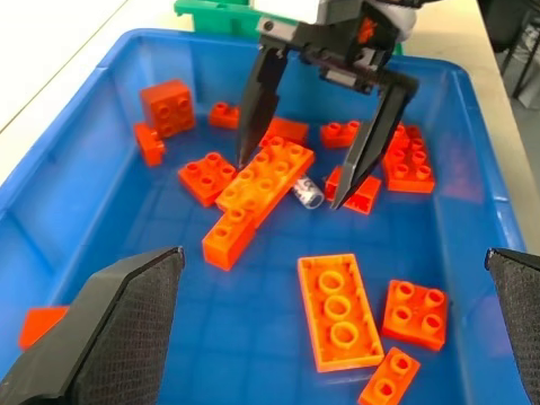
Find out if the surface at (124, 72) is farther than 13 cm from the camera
Yep

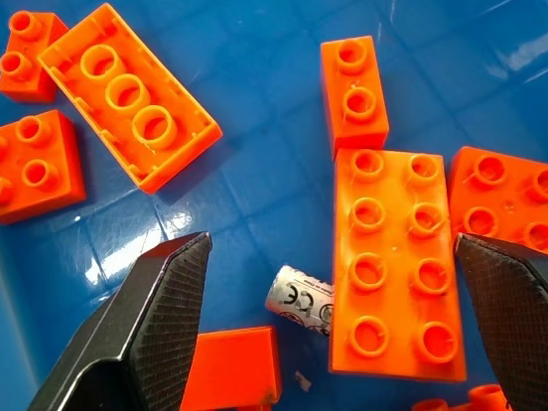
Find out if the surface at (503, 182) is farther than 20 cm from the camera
Nope

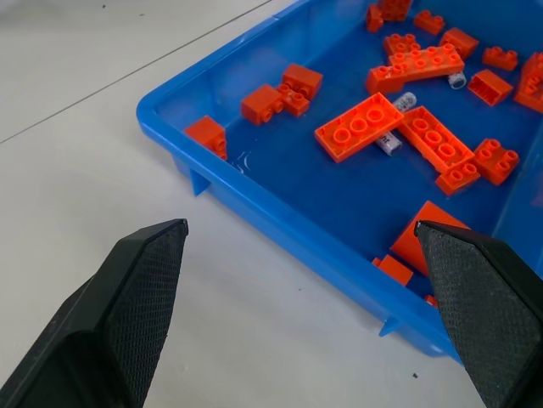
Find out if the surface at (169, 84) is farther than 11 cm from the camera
Yep

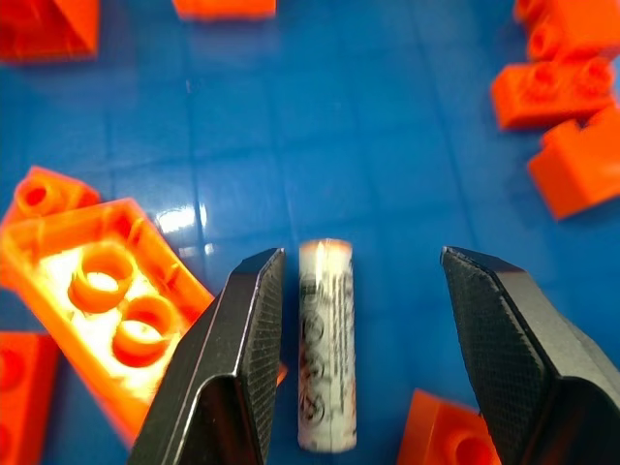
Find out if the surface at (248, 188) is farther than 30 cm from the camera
Nope

